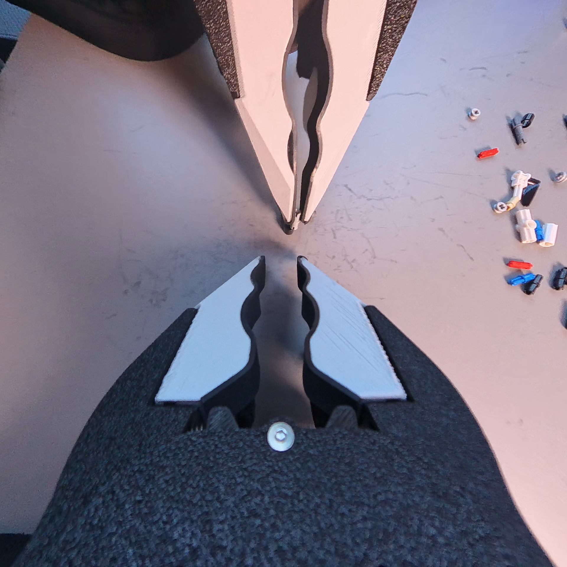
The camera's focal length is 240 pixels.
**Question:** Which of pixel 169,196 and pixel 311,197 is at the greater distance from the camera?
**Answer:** pixel 169,196

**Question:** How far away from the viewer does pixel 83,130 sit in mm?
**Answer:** 169

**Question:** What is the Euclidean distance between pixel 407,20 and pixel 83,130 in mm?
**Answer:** 205

